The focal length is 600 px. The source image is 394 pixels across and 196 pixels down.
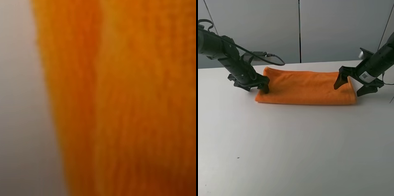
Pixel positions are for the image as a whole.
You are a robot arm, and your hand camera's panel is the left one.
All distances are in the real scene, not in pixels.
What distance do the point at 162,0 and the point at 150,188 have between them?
0.097 ft

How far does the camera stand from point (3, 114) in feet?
0.391

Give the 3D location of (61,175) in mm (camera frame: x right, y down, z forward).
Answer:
(-7, 16, 123)

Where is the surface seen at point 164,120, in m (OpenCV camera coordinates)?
(0.010, 0.003, 0.096)

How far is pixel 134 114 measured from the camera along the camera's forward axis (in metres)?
0.098

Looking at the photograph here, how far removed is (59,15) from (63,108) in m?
0.017

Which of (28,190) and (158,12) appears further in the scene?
(28,190)

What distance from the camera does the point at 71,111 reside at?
0.109 metres

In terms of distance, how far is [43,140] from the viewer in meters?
0.121

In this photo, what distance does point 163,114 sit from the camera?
96mm

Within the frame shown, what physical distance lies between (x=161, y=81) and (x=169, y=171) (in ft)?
0.047

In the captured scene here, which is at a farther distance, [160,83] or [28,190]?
[28,190]

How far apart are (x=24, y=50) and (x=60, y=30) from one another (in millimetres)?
15

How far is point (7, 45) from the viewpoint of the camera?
0.388 ft

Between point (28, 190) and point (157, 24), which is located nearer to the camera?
point (157, 24)

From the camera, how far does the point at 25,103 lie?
12.0cm

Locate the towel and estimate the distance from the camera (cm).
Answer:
(167,44), 9.4 cm

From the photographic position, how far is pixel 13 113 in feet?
0.392
